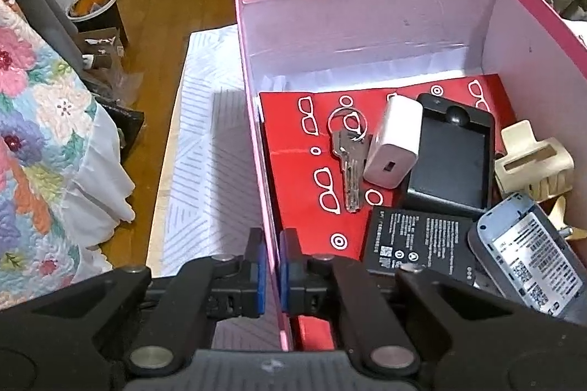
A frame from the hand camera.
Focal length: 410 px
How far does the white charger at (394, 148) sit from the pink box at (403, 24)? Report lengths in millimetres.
Around 113 millimetres, point to point.
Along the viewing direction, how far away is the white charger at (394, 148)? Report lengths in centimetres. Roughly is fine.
It's 22 centimetres away.
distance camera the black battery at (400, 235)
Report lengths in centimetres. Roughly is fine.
The camera is 21 centimetres from the black battery at (400, 235).
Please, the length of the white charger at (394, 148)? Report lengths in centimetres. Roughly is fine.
I'd guess 6 centimetres.
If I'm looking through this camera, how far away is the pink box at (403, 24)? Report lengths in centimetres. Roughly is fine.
Estimated at 28 centimetres.
